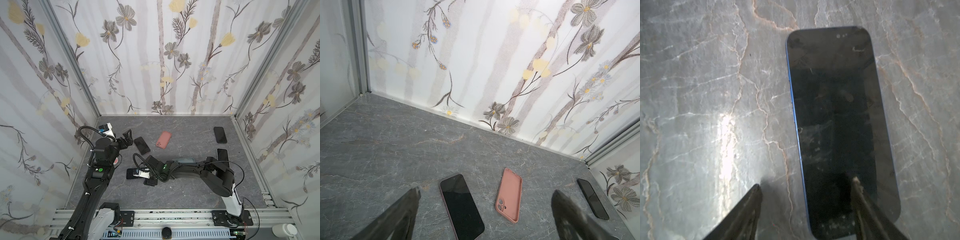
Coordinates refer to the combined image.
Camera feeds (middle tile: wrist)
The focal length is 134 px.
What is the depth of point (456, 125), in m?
0.550
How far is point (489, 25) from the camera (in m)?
0.422
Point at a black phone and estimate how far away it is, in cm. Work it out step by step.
Position in the image: (461, 208)
Endpoints: (448, 213), (475, 203)
Apparent span = sqrt((475 - 448)**2 + (213 - 203)**2) = 29 px
True span ~ 7.1 cm
Depth = focal length * true span / apparent span = 134 * 7.1 / 29 = 32.8 cm
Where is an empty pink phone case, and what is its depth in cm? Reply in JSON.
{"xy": [509, 195], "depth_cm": 42.9}
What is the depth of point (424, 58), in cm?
46.3
